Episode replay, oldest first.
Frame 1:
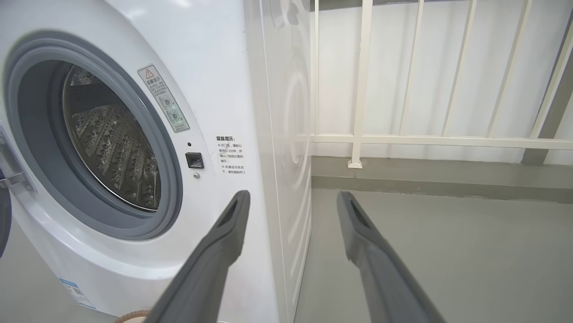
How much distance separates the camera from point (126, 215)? Somewhere near 469 mm.
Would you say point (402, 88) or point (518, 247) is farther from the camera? The more distant is point (402, 88).
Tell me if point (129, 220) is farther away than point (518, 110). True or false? false
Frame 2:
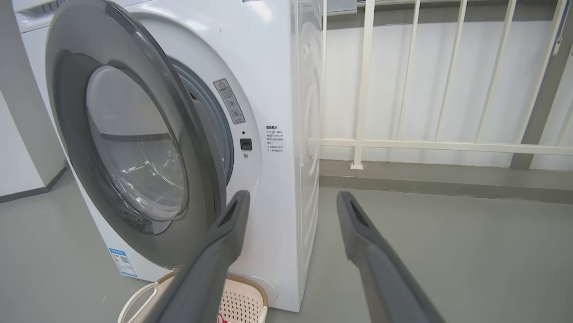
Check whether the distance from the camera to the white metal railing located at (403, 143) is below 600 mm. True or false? false
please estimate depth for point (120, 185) I'd say 535 mm.
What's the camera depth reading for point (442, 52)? Depth: 1136 mm.
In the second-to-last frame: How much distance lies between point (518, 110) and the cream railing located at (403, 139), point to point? About 590 mm apart.
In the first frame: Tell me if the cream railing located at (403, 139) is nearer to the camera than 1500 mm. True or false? true
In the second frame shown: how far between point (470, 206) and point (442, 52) ~822 mm
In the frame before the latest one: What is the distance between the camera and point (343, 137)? It's roughly 1191 mm from the lens.
